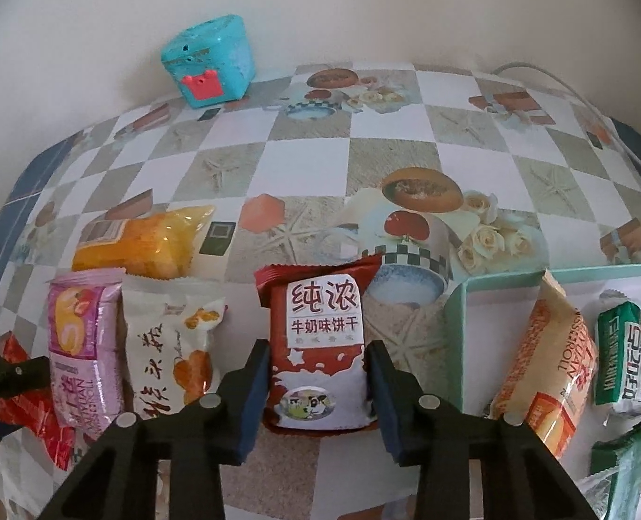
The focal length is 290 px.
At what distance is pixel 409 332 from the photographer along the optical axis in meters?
0.133

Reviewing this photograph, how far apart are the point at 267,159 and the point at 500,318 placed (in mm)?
186

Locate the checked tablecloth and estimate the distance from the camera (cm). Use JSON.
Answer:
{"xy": [404, 161], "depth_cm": 18.8}

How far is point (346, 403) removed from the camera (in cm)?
9.9

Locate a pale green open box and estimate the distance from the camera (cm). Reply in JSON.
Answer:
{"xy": [460, 311], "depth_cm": 10.5}

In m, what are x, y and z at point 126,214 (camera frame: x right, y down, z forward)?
(-0.164, -0.040, 0.203)

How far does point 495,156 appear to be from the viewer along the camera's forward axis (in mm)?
184

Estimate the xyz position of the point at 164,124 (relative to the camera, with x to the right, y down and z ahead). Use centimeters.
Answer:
(-17.8, -15.7, 27.0)

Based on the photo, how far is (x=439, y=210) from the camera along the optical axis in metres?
0.165

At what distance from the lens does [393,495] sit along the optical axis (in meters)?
0.095

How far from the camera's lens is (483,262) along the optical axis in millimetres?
145

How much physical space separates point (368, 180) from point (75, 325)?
0.637ft

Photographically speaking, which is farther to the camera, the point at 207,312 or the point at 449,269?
the point at 449,269

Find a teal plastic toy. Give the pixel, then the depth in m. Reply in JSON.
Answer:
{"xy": [210, 63], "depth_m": 0.215}

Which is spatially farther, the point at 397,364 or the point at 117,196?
the point at 117,196

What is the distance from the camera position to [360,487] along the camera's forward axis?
9.9 centimetres

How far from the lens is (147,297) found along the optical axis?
12.0 centimetres

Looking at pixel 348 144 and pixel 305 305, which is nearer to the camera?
pixel 305 305

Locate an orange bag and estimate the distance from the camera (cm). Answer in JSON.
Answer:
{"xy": [142, 241], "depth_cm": 13.2}

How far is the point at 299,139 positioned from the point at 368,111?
68mm

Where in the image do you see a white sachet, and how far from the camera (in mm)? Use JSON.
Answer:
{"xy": [170, 349], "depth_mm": 110}

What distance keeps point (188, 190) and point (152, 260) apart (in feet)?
0.298

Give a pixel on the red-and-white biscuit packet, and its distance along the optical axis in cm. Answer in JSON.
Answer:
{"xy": [317, 344], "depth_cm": 11.1}
